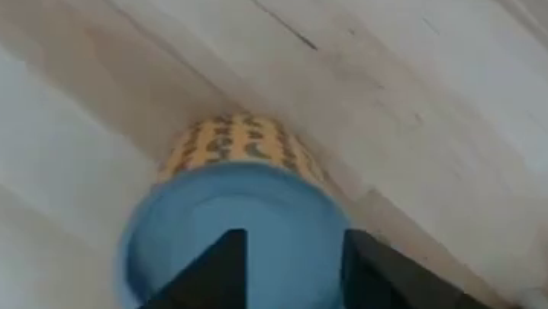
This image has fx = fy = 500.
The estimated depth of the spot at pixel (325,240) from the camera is 13.0 centimetres.
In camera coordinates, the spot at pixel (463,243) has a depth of 19.5 centimetres.
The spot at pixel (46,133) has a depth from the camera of 17.3 centimetres.
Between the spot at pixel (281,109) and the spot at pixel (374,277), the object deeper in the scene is the spot at pixel (281,109).
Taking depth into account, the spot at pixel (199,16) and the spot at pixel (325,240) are 8.7 centimetres apart.
